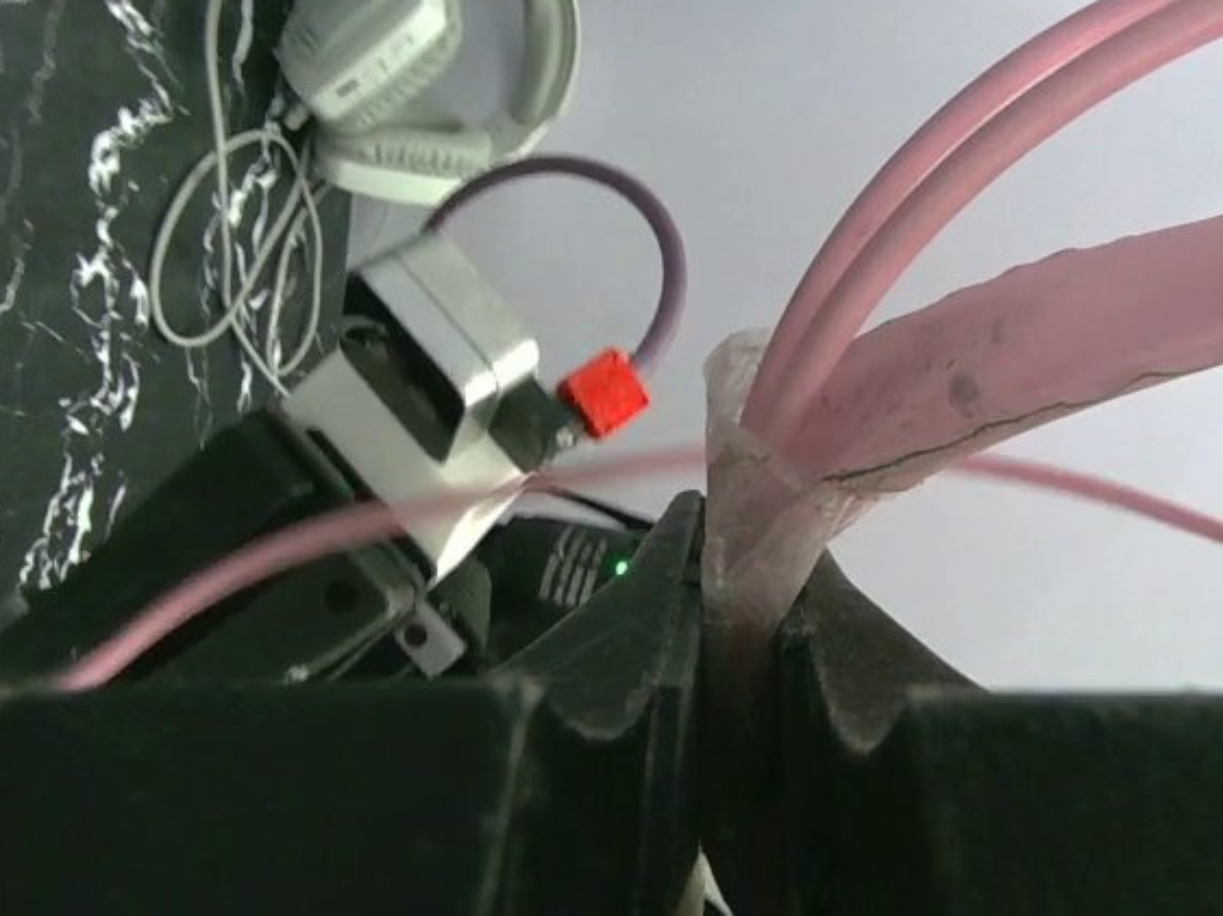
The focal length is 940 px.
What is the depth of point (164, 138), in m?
0.47
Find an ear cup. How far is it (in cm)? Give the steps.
Location: (429, 66)
Opposite edges: (358, 132), (460, 11)
Span in the image = sqrt((460 - 358)^2 + (132 - 11)^2) = 158 px
Actual span: about 9.4 cm
Distance = focal length * actual span / span in the image = 940 * 9.4 / 158 = 55.9 cm
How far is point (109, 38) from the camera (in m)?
0.42
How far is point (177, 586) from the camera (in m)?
0.20
